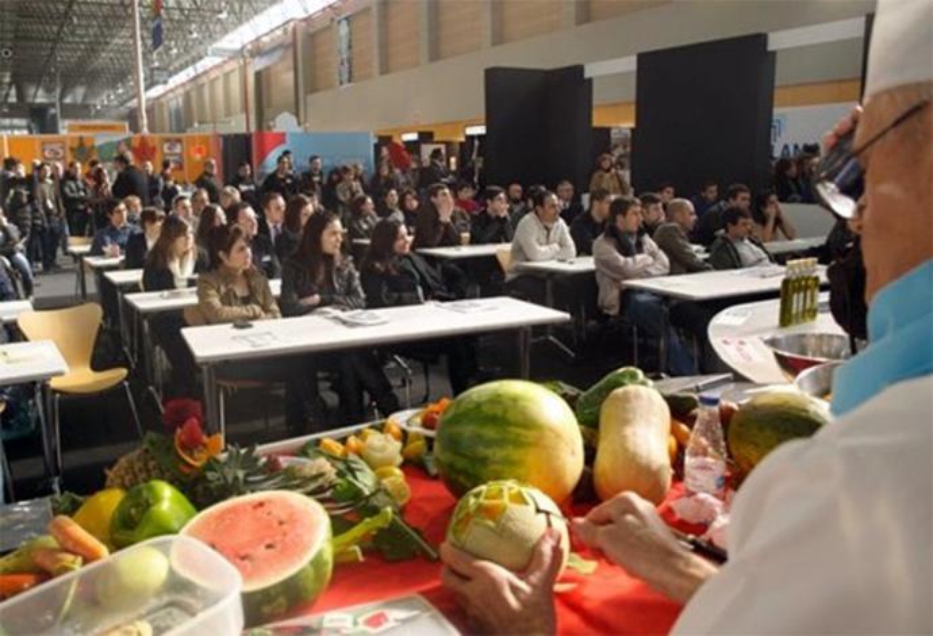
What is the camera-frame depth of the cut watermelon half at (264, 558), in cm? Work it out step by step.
Edge pixels: (225, 500), (303, 612)
True size across the view ≈ 19.1 cm
Apparent size = √((303 - 225)² + (612 - 500)²) = 136 px
Focal length ≈ 830 px
Depth = focal length × true size / apparent size = 830 × 19.1 / 136 = 116.6 cm
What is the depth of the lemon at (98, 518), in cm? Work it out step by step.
Edge pixels: (118, 488), (100, 540)
True size across the view ≈ 8.4 cm
Apparent size = √((118 - 100)² + (540 - 488)²) = 55 px
Depth = focal length × true size / apparent size = 830 × 8.4 / 55 = 126.8 cm
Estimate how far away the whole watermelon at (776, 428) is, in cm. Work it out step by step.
Edge pixels: (731, 462), (827, 402)
True size across the view ≈ 20.0 cm
Apparent size = √((827 - 731)² + (462 - 402)²) = 113 px
Depth = focal length × true size / apparent size = 830 × 20.0 / 113 = 146.9 cm
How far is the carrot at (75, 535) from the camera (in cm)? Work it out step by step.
Edge pixels: (52, 518), (103, 558)
True size across the view ≈ 8.8 cm
Apparent size = √((103 - 52)² + (558 - 518)²) = 65 px
Depth = focal length × true size / apparent size = 830 × 8.8 / 65 = 112.4 cm
